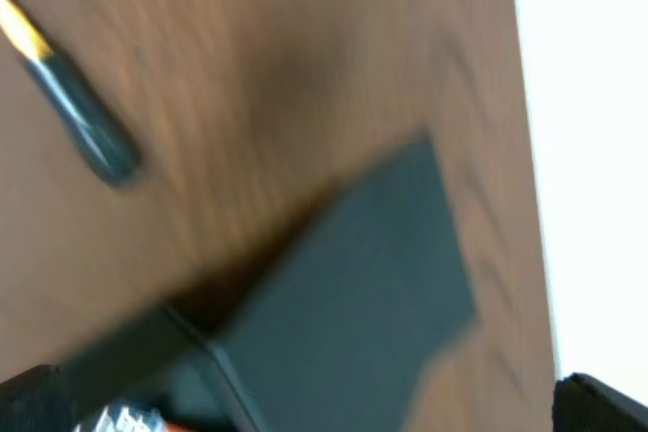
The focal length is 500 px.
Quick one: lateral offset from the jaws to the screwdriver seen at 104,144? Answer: Left by 0.104 m.
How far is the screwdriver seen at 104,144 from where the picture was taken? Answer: Approximately 0.247 m.
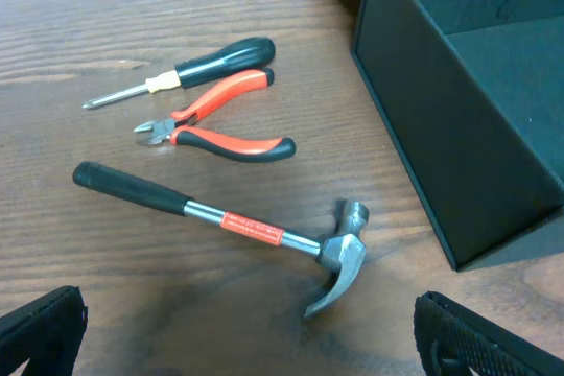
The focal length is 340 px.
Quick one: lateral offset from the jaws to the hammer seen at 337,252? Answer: Right by 0.045 m.
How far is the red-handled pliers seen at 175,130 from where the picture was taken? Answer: Approximately 0.227 m.
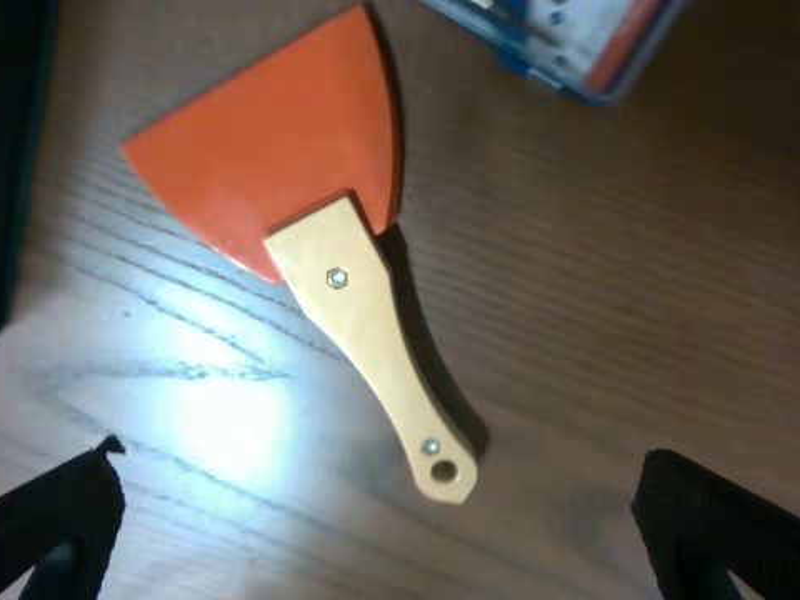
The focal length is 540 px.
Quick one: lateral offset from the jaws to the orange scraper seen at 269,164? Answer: Left by 0.037 m.
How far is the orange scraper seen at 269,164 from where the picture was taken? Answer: Approximately 0.187 m.
